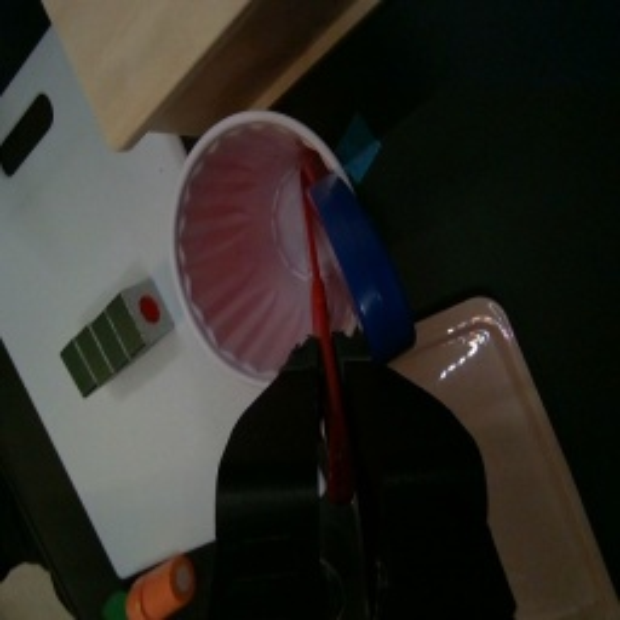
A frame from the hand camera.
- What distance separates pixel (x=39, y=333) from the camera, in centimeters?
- 39.0 cm or so.
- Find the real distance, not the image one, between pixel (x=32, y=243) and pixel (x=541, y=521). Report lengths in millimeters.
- Best guess: 483 mm.
